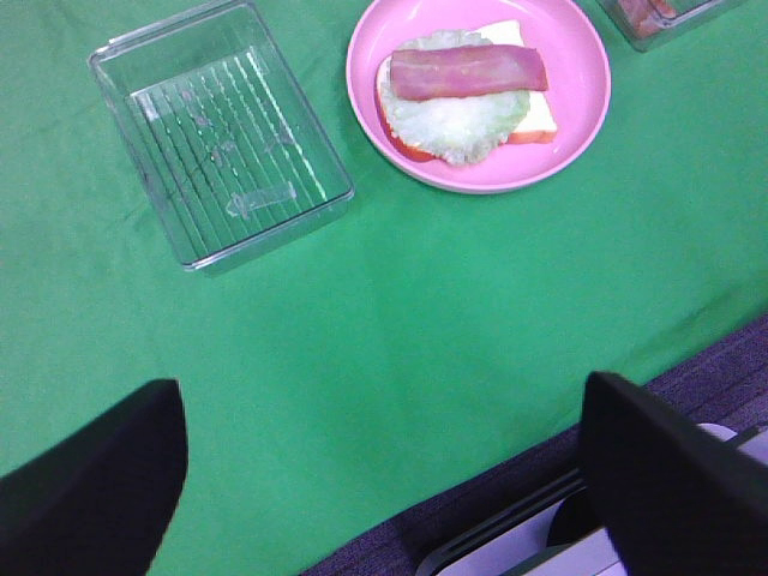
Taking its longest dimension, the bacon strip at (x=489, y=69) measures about 4.9in.
